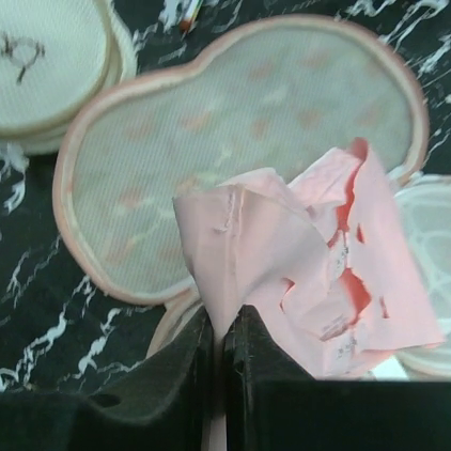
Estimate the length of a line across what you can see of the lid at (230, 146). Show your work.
Real size ≈ 31.7 cm
Opposite edges: (62, 235), (399, 57)
Size in the image = √((399 − 62)² + (235 − 57)²) = 381 px
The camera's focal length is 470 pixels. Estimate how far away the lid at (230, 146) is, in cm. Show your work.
Distance from the camera = focal length × real size / size in the image = 470 × 31.7 / 381 = 39.1 cm
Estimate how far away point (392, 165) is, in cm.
38.6
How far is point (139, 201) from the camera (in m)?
0.37
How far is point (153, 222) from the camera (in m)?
0.37
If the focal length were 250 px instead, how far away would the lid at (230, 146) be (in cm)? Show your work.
Distance from the camera = focal length × real size / size in the image = 250 × 31.7 / 381 = 20.8 cm
